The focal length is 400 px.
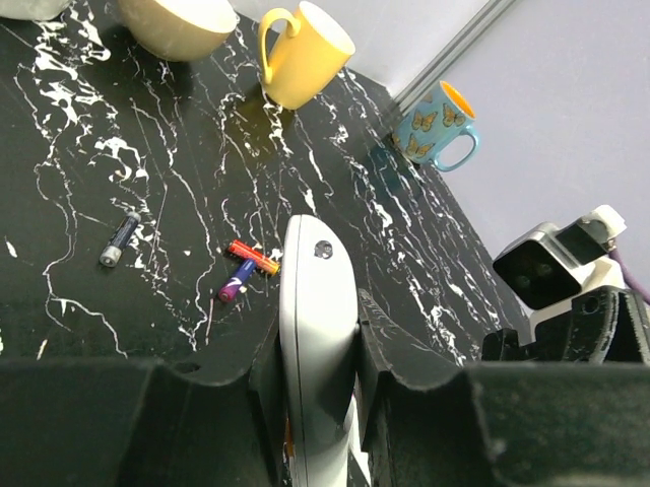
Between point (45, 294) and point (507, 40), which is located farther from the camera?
point (507, 40)

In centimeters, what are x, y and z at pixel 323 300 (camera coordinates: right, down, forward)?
(-0.1, 1.3, 9.3)

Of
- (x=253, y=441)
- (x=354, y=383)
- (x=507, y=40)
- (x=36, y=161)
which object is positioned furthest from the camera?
(x=507, y=40)

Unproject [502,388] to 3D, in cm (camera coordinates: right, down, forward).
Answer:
(1.5, 1.2, 3.3)

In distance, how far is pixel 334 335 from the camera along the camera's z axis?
0.093 m

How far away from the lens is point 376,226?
1.585ft

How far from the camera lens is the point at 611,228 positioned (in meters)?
0.220

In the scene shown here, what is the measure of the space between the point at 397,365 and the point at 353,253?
1.128ft

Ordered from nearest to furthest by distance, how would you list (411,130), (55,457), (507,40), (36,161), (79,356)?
1. (55,457)
2. (79,356)
3. (36,161)
4. (411,130)
5. (507,40)

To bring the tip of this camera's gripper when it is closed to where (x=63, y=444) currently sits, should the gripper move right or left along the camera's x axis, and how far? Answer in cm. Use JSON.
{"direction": "left", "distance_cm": 1.8}

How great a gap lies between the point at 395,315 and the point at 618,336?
24.7cm

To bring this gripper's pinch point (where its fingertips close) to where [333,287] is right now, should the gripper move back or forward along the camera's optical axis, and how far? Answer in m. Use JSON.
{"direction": "back", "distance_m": 0.053}

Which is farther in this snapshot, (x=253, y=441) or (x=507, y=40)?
(x=507, y=40)

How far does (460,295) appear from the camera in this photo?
52.3 centimetres

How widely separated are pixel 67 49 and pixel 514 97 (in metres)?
0.683

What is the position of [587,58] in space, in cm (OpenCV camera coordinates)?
(42.0, -30.5, 63.1)

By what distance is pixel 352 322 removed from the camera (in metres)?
0.098

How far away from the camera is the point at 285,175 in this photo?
42.2 cm

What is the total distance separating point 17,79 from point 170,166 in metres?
0.114

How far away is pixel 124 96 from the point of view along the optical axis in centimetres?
33.4

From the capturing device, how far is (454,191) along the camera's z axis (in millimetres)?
747

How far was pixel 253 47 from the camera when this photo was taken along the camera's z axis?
1.780ft

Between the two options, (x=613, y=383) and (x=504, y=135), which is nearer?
(x=613, y=383)

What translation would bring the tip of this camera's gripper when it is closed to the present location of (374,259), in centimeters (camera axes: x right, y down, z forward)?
(5.5, -0.6, 29.0)

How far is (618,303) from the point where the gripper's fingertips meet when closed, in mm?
132

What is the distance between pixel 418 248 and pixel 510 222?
281 millimetres

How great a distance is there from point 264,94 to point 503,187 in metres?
0.467
